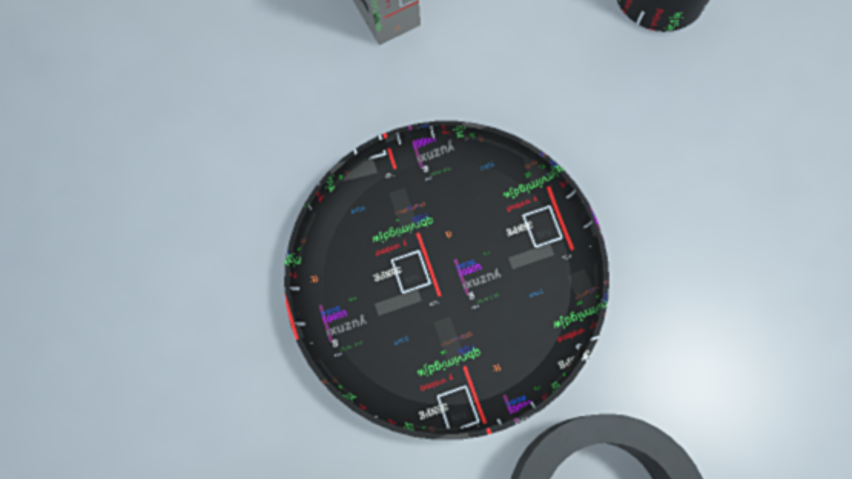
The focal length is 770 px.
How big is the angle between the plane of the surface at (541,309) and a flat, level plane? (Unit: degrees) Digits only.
0
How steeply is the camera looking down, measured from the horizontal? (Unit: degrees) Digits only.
76
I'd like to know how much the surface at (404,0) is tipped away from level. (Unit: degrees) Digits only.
90
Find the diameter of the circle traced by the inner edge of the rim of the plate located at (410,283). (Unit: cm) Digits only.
19.2
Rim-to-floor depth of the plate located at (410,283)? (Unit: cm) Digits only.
2.0
